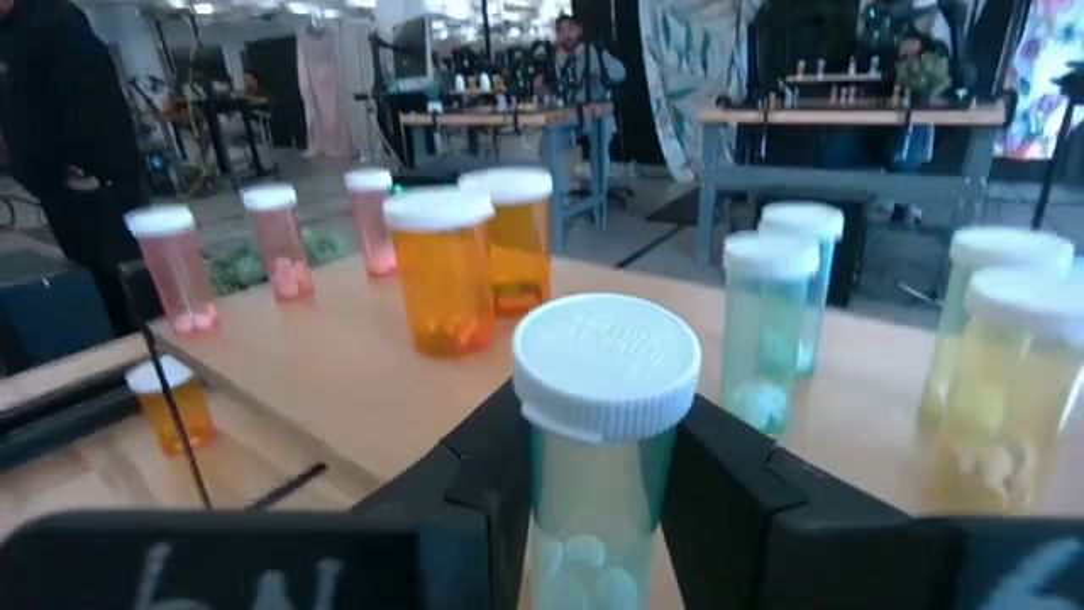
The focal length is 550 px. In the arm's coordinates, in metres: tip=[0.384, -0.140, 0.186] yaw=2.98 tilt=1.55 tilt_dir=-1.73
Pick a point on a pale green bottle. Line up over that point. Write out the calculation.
Pale green bottle: pixel (605, 444)
Going straight down, the gripper lands at: (609, 579)
Error right in the picture ≈ -0.001 m
Error up in the picture ≈ -0.027 m (as if seen from straight overhead; perspective puts the point's pixel above the landing spot)
Picture right, in the arm's axes = (cos(yaw), sin(yaw)) = (cos(2.98), sin(2.98)) = (-0.987, 0.161)
Picture up, in the arm's axes = (-sin(yaw), cos(yaw)) = (-0.161, -0.987)
Move = error right × picture right + error up × picture up = -0.001 × (-0.987, 0.161) + (-0.027) × (-0.161, -0.987) = (0.005, 0.026) m
Target = tip + move = (0.384, -0.140) + (0.005, 0.026) = (0.389, -0.114) m
Distance to move = √(0.005² + 0.026²) = 0.026 m
Lined up before moving (within 0.02 m)? 0.026 ≥ 0.02, so no
